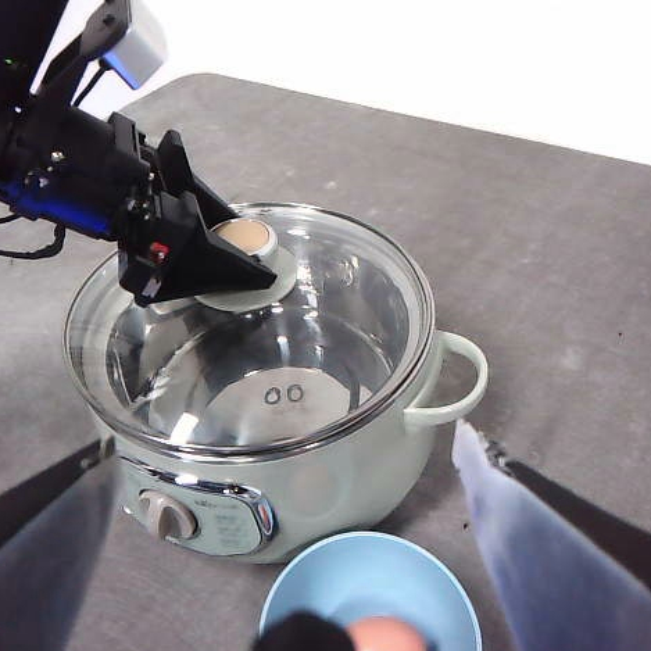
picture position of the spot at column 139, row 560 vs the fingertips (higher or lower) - lower
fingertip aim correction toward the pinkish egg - right by 5.4 centimetres, down by 21.8 centimetres
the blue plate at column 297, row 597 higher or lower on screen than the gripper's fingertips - lower
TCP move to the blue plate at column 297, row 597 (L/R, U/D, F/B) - right by 0.3 centimetres, down by 21.8 centimetres, forward by 18.3 centimetres
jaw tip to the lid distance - 37.9 centimetres
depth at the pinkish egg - 35.3 centimetres
